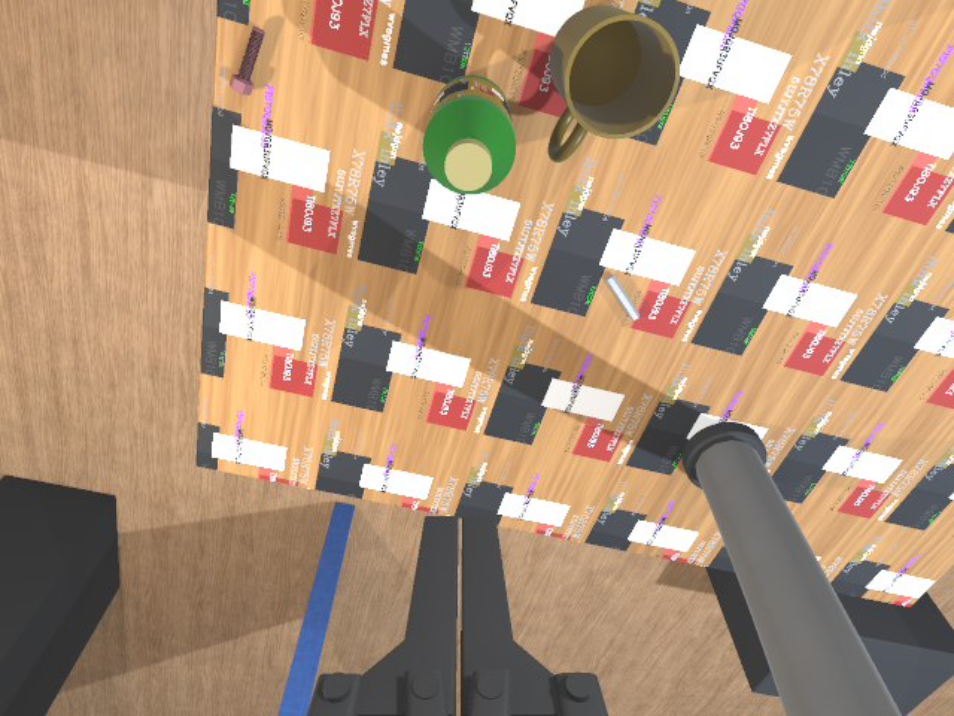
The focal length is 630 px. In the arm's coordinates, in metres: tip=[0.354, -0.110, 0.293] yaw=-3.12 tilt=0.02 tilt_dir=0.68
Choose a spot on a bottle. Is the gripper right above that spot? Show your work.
Bottle: pixel (470, 136)
Spot straight below the gripper: (472, 178)
Gap right in the image ≈ -0.002 m
Gap up in the image ≈ 0.021 m
Image right, in the arm's axes = (cos(yaw), sin(yaw)) = (cos(-3.12), sin(-3.12)) = (-1.000, -0.022)
Image up, in the arm's axes = (-sin(yaw), cos(yaw)) = (0.022, -1.000)
Move = gap right × image right + gap up × image up = -0.002 × (-1.000, -0.022) + 0.021 × (0.022, -1.000) = (0.002, -0.021) m
Target = tip + move = (0.354, -0.110) + (0.002, -0.021) = (0.356, -0.131) m
Distance to move = √(0.002² + (-0.021)²) = 0.021 m
Lined up (within 0.02 m)? 0.021 ≥ 0.02, so no
